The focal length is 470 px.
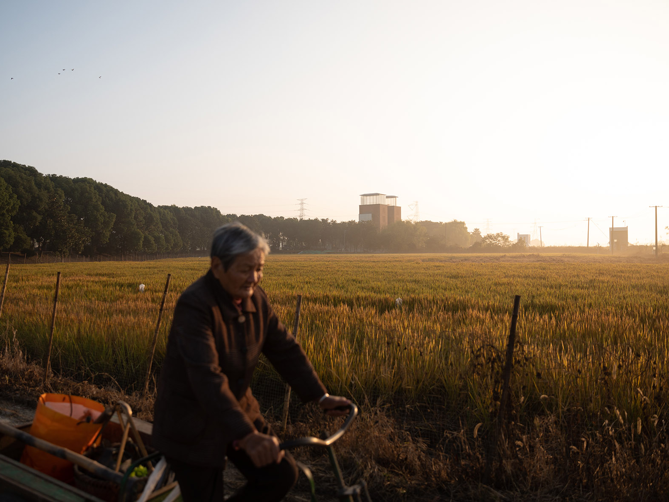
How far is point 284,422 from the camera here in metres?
4.28

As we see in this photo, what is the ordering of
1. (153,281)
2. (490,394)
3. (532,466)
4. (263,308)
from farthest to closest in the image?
(153,281) → (490,394) → (532,466) → (263,308)

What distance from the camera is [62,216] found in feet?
179

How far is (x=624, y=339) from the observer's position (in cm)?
674

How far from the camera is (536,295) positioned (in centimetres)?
1397

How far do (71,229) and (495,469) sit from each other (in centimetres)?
6082

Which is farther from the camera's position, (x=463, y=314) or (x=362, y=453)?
(x=463, y=314)

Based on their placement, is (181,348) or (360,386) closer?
(181,348)

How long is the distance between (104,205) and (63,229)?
16.2 metres

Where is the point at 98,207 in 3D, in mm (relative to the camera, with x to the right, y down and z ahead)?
(-32200, -5981, 63635)

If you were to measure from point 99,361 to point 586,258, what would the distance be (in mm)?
61884

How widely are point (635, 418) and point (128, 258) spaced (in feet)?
244

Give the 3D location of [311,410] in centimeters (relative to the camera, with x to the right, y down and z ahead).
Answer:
(-23, 158, 462)

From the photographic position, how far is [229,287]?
2021mm

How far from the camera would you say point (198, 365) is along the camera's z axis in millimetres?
1820

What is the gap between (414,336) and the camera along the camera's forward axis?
20.8 feet

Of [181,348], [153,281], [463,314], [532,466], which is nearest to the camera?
[181,348]

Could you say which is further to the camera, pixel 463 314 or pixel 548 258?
pixel 548 258

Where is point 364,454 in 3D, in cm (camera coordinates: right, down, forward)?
(24, 161, 372)

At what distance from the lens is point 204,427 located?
1945 mm

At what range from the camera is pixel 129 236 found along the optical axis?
69598mm

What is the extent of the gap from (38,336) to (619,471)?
740 centimetres

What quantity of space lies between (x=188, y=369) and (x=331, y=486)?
214 cm
